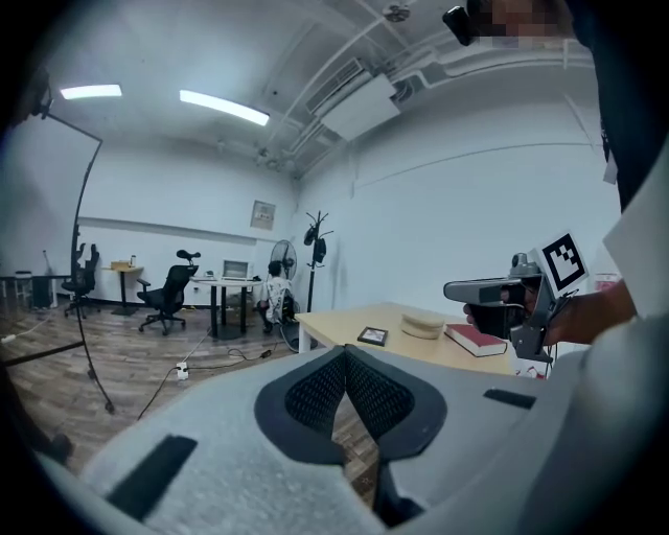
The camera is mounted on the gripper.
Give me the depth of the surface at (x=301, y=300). 2.87 meters
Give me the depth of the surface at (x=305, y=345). 0.86 meters
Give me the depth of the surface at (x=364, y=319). 0.92 meters
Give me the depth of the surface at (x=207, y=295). 2.52 meters
